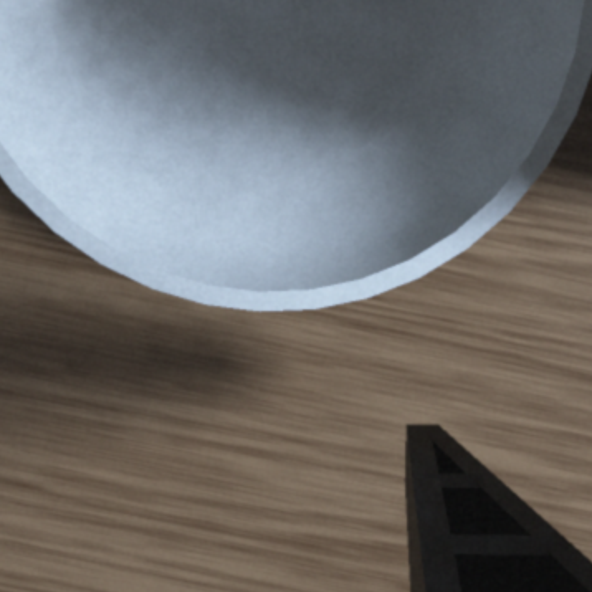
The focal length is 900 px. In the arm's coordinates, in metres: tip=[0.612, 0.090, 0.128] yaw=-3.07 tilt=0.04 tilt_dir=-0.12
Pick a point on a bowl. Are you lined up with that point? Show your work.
Bowl: pixel (265, 48)
Spot straight below the gripper: (222, 371)
Error right in the picture ≈ 0.010 m
Error up in the picture ≈ 0.054 m
Picture right, in the arm's axes = (cos(yaw), sin(yaw)) = (cos(-3.07), sin(-3.07)) = (-0.997, -0.072)
Picture up, in the arm's axes = (-sin(yaw), cos(yaw)) = (0.072, -0.997)
Move = error right × picture right + error up × picture up = 0.010 × (-0.997, -0.072) + 0.054 × (0.072, -0.997) = (-0.006, -0.055) m
New position = tip + move = (0.612, 0.090) + (-0.006, -0.055) = (0.606, 0.035) m
Length of the move = √((-0.006)² + (-0.055)²) = 0.055 m
Lined up (within 0.02 m)? 0.055 ≥ 0.02, so no
